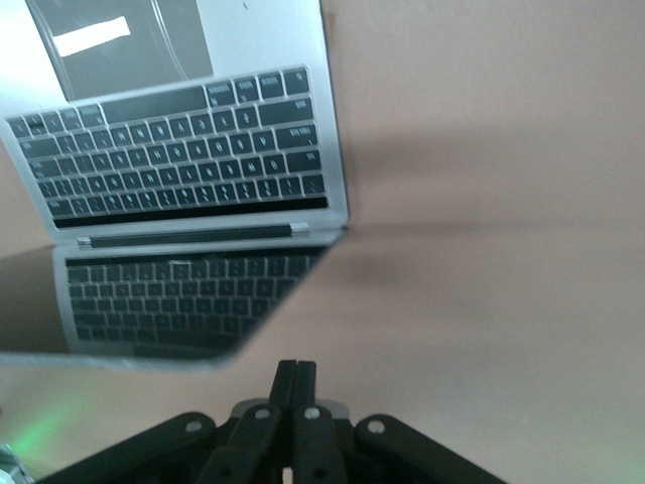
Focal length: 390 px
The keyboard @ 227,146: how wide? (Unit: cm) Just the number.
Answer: 10.1
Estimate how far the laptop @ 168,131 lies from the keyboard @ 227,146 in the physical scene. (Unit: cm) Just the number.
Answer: 5.0
